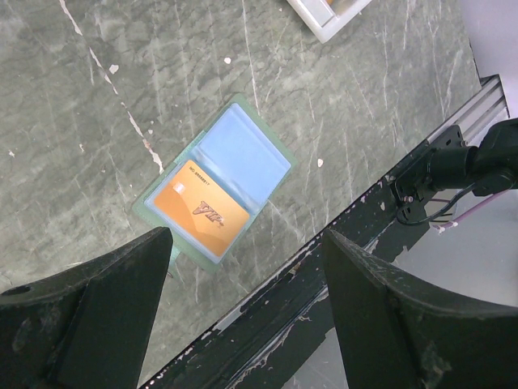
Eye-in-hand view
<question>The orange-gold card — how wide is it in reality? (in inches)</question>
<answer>around 2.1 inches</answer>
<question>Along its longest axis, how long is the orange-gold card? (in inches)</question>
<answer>around 3.3 inches</answer>
